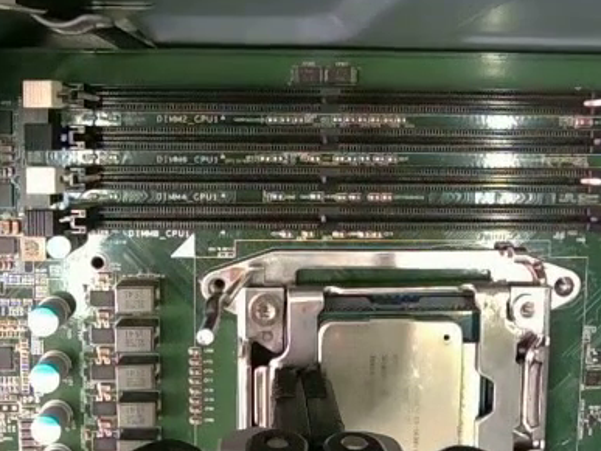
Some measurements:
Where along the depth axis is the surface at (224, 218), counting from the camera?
16.4 centimetres
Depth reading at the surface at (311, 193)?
16.5 centimetres
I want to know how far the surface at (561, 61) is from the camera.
16.5 centimetres
